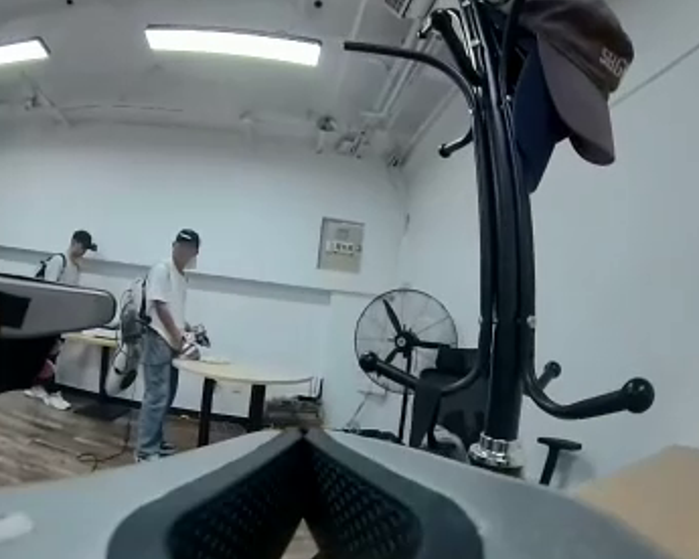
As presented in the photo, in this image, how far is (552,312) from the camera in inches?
55.74

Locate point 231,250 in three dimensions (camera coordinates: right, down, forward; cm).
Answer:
(-110.6, -28.2, 273.1)

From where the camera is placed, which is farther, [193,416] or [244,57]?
[193,416]

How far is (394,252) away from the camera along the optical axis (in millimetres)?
3193

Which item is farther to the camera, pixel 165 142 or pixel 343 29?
pixel 165 142

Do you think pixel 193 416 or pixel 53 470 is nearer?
pixel 53 470

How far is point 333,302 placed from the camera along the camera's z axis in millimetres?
2973

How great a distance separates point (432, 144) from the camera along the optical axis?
2.748 meters

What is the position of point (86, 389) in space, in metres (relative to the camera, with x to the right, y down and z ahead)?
(-2.535, 1.104, 2.226)

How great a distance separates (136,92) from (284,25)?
165.7 cm

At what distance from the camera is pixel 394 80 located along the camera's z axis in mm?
2239

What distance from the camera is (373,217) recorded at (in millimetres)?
3193

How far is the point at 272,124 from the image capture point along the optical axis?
9.082 feet

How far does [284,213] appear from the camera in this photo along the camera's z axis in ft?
9.592

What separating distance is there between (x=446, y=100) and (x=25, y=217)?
4348 mm

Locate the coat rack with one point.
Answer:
(495, 250)

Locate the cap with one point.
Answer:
(578, 47)

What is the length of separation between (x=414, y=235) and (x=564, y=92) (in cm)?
277.0

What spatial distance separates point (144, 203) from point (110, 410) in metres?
2.049
